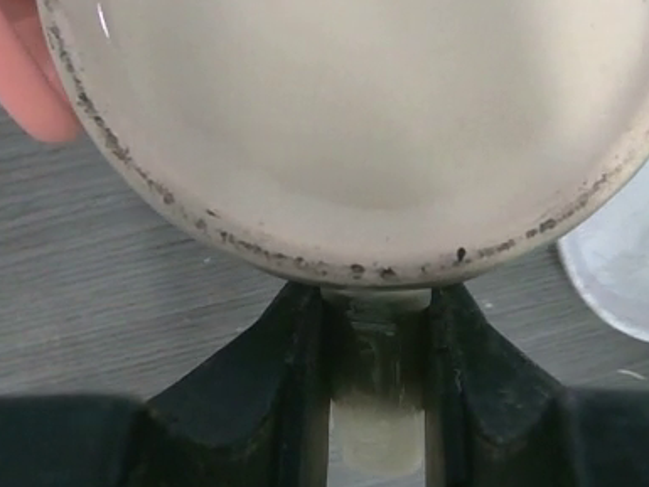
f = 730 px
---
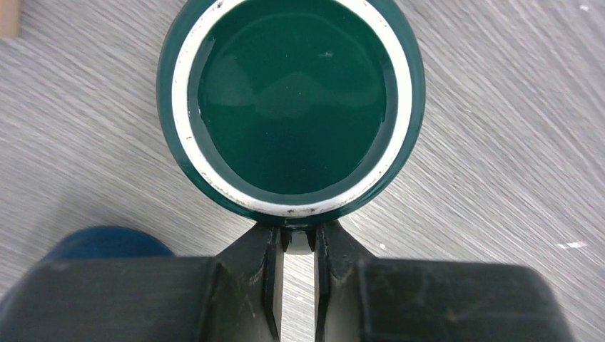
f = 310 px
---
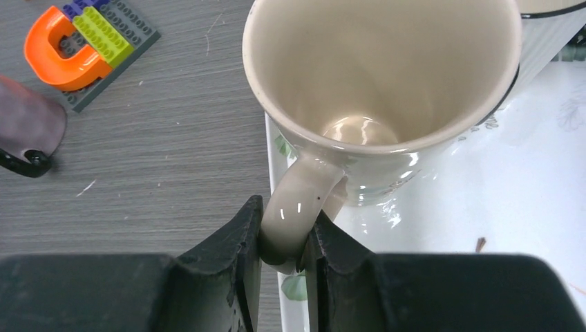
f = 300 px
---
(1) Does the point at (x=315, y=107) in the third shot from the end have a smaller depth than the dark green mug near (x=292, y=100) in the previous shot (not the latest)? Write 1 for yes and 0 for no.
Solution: 1
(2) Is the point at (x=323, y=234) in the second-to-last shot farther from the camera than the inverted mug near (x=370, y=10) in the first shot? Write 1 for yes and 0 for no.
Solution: 1
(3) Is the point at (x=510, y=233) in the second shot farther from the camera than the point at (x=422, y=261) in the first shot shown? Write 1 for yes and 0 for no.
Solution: 1
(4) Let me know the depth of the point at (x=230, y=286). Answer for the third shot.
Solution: 6.5 cm
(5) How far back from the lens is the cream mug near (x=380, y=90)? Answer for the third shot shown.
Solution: 17.2 cm
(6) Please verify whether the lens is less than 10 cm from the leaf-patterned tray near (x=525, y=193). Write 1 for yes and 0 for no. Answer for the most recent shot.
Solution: 0
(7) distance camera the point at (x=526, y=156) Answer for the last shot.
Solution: 20.7 cm
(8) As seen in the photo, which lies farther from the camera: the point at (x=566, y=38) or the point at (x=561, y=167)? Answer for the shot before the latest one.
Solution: the point at (x=561, y=167)
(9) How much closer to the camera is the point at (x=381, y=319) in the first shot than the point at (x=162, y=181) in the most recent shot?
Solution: 16.6 cm
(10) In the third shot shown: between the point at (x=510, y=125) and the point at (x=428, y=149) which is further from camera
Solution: the point at (x=510, y=125)
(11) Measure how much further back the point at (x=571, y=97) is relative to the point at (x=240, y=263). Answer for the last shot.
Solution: 13.5 cm
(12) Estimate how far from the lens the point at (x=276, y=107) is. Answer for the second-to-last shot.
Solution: 10.1 cm
